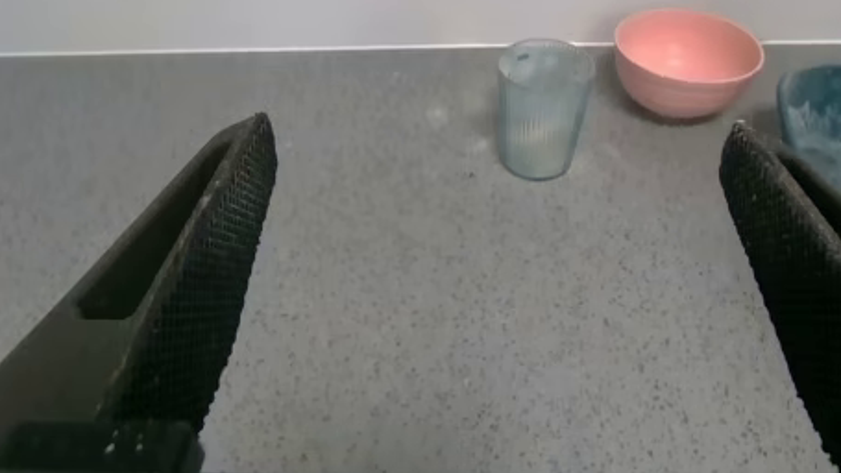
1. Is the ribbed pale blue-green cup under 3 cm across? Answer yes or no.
no
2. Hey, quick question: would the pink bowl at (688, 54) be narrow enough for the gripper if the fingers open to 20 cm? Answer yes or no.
yes
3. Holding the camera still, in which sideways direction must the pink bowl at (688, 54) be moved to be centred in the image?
left
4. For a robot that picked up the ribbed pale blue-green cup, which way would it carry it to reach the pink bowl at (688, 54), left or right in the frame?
right
